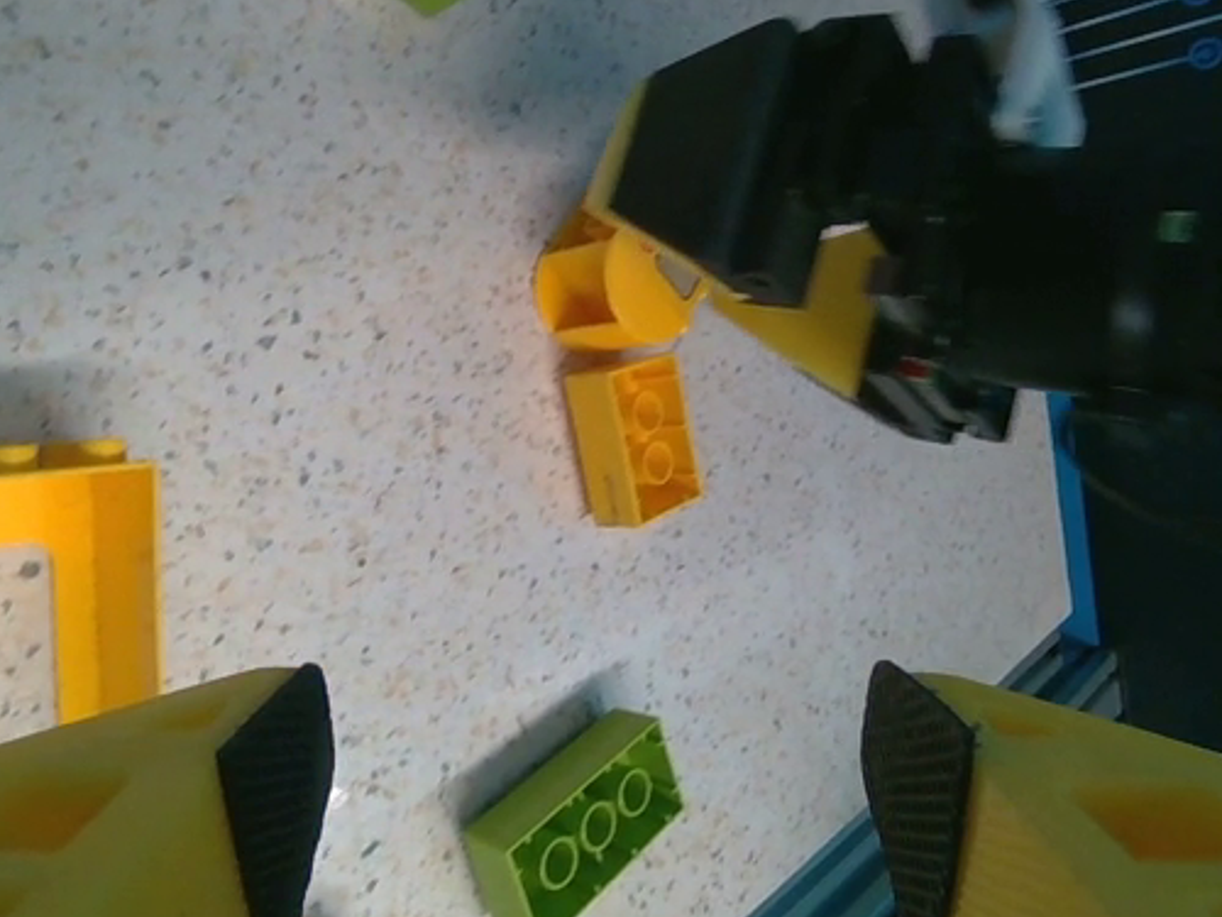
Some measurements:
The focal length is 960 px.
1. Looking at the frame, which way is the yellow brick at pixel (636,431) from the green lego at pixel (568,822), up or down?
up
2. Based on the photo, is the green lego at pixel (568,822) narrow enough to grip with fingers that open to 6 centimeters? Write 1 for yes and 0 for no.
1
